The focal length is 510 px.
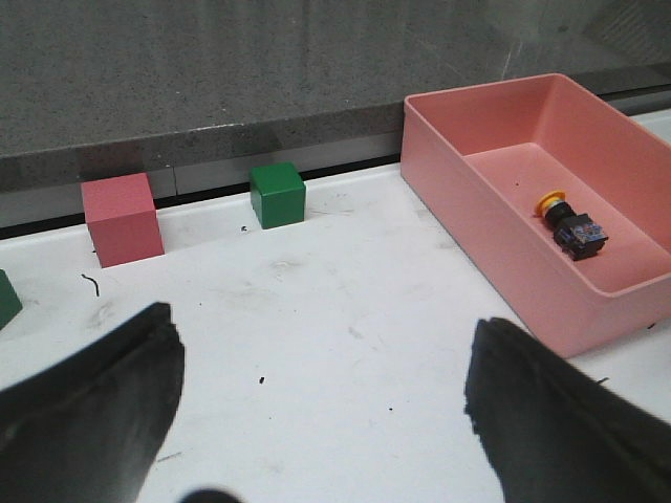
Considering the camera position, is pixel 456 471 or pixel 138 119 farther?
pixel 138 119

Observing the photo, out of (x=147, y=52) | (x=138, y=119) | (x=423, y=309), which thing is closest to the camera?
(x=423, y=309)

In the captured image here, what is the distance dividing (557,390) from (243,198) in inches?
20.80

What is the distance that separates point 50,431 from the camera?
68mm

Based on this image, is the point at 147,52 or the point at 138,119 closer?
the point at 138,119

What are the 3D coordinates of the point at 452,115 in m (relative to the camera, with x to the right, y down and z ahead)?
(0.140, -0.136, 0.623)

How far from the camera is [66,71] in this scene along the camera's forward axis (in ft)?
1.91

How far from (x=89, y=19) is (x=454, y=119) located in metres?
0.50

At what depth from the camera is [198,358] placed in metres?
0.43

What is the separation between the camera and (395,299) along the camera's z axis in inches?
19.48

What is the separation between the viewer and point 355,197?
603 millimetres

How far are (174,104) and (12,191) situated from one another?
17.5 cm

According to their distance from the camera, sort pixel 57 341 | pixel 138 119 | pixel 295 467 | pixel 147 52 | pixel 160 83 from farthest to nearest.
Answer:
pixel 147 52
pixel 160 83
pixel 138 119
pixel 57 341
pixel 295 467

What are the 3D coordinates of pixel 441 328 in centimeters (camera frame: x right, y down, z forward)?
(9.7, 9.2, 47.2)

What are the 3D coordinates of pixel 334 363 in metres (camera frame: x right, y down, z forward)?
(-0.001, 0.115, 0.437)

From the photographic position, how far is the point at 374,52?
0.69 meters

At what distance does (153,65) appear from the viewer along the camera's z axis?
608 millimetres

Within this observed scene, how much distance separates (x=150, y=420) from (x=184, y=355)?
0.052 ft

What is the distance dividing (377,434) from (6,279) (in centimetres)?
32.6

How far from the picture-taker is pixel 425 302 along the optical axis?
19.44 inches

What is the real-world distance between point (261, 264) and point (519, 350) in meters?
0.44

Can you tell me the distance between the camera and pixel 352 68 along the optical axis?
64.6 centimetres

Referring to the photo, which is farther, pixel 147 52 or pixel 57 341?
pixel 147 52
